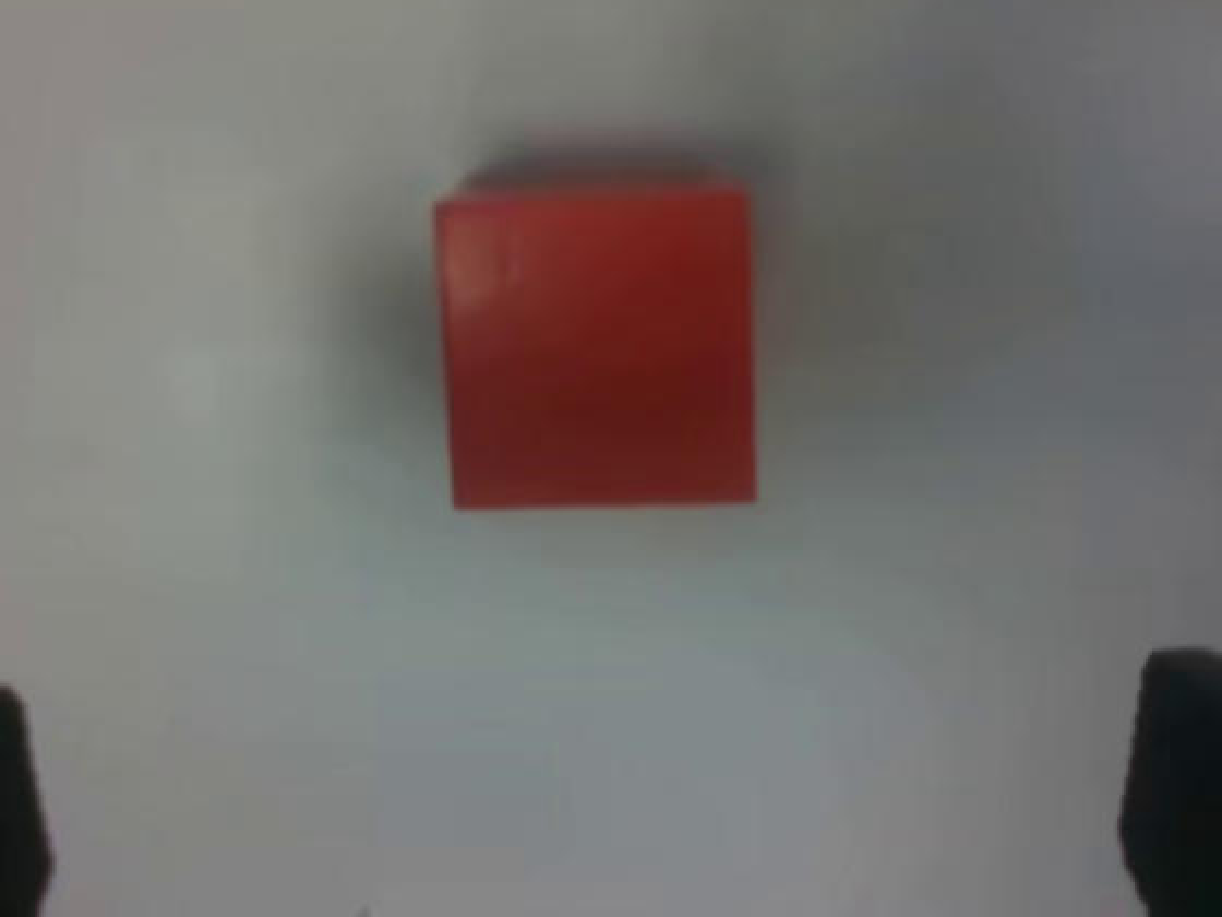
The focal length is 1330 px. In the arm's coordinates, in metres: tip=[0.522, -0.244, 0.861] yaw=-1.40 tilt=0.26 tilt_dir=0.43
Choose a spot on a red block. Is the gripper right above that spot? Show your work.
Red block: at (594, 304)
Where the gripper would land: (564, 485)
Error right in the picture ≈ 0.004 m
Error up in the picture ≈ 0.033 m
Picture right, in the arm's axes = (cos(yaw), sin(yaw)) = (cos(-1.40), sin(-1.40)) = (0.170, -0.985)
Picture up, in the arm's axes = (-sin(yaw), cos(yaw)) = (0.985, 0.170)
Move = error right × picture right + error up × picture up = 0.004 × (0.170, -0.985) + 0.033 × (0.985, 0.170) = (0.033, 0.002) m
New position = tip + move = (0.522, -0.244) + (0.033, 0.002) = (0.555, -0.242) m
Length of the move = √(0.033² + 0.002²) = 0.033 m
Lined up (within 0.02 m)? 0.033 ≥ 0.02, so no
